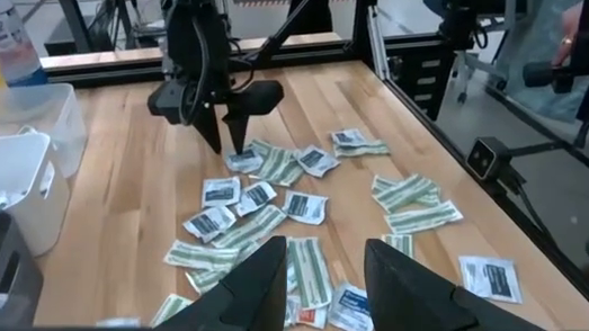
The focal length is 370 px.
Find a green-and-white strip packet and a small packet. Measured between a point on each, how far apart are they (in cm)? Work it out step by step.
Green-and-white strip packet: at (407, 222), depth: about 44.3 cm
Small packet: at (304, 206), depth: about 46.1 cm
Offset in the image plane: about 12.6 cm
Depth offset = 46.1 - 44.3 = 1.8 cm
Total distance = sqrt(offset in the image plane^2 + depth offset^2) = sqrt(12.6^2 + 1.8^2) = 12.7 cm
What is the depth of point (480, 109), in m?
2.467
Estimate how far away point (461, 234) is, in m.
0.428
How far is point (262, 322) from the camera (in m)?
0.065
